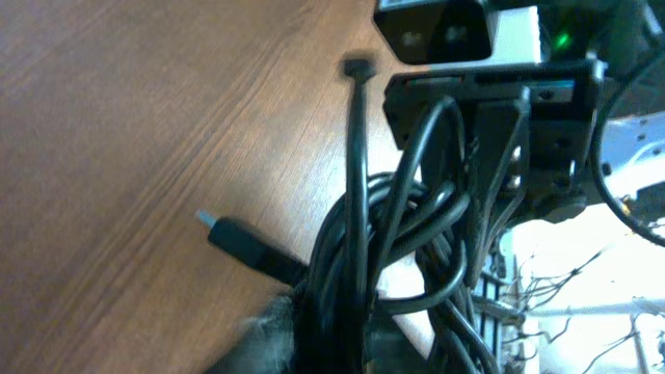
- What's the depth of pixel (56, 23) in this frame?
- ~33.0 cm
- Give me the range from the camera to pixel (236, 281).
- ~31.1 cm
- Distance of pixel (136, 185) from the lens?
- ~30.5 cm
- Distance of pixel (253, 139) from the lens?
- ~37.6 cm
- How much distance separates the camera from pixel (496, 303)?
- ~40.0 cm
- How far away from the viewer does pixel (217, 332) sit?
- ~28.8 cm
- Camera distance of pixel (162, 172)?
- ~32.0 cm
